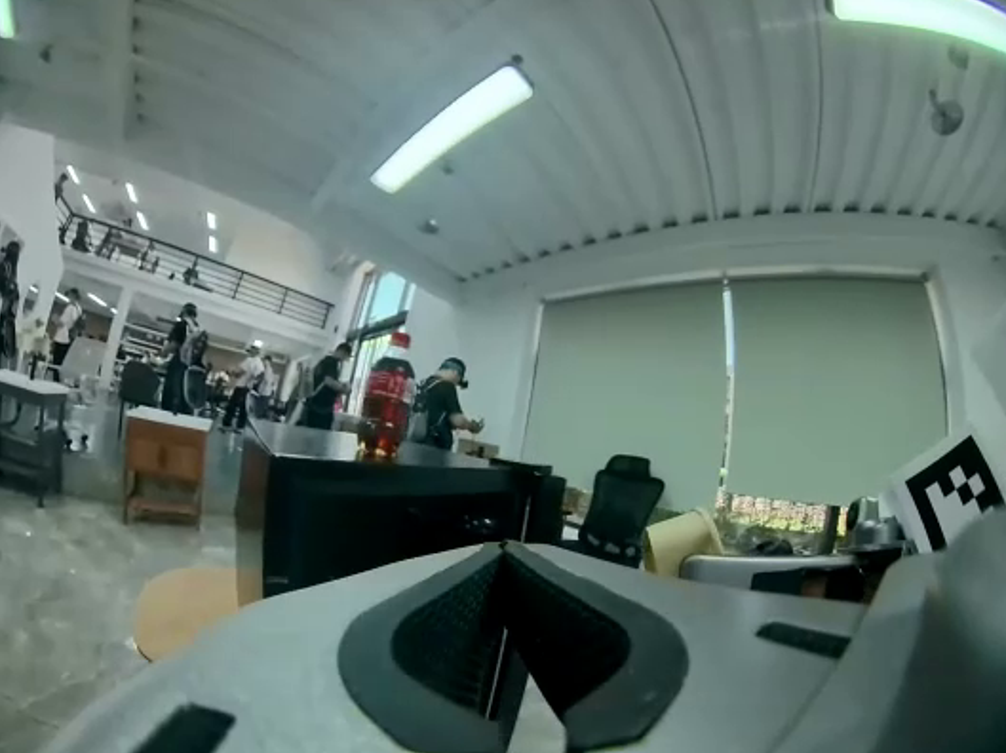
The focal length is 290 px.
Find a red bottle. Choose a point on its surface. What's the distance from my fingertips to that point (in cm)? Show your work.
Where the fingertips would meet: pixel (509, 532), depth ≈ 11.0 cm
Red bottle: pixel (392, 379), depth ≈ 34.7 cm
Ahead = object depth - fingertip depth = 34.7 - 11.0 = 23.7 cm
Right of the fingertips ≈ -12.9 cm
Down from the fingertips ≈ -8.0 cm
Distance = √(ahead² + right² + down²) = √(23.7² + (-12.9)² + (-8.0)²) = 28.1 cm
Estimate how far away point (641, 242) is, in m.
2.101
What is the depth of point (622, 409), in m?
2.262
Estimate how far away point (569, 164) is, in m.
1.603
